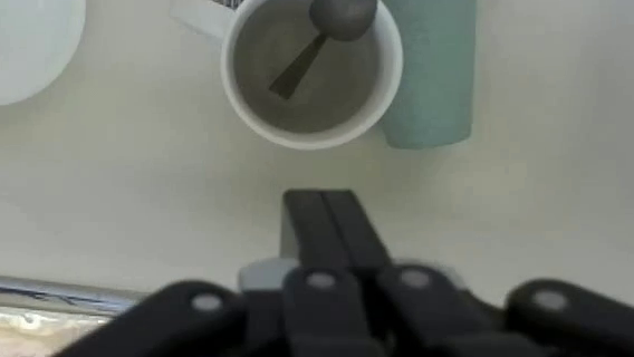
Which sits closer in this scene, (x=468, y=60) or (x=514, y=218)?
(x=468, y=60)

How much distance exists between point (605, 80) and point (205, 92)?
0.885 ft

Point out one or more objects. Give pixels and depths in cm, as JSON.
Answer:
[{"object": "big white sink", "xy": [627, 116], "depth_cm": 56.4}]

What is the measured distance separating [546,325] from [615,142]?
47.6cm

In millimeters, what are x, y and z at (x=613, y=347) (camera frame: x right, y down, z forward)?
(39, 23, 119)

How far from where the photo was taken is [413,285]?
13.2 centimetres

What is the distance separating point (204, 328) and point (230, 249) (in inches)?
18.30

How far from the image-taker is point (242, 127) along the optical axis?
0.58 m

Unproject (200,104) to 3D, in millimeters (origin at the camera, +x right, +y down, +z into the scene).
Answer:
(-83, -53, 578)

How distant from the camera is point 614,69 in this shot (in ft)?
1.92

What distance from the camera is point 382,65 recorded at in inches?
18.29

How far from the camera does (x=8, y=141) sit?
1.805 feet

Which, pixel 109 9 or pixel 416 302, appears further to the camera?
pixel 109 9

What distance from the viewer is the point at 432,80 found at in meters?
0.54

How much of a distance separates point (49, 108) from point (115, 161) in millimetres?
60

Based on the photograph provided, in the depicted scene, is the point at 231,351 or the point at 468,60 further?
the point at 468,60

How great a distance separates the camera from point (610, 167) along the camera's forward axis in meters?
0.57

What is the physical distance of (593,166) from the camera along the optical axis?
0.59m
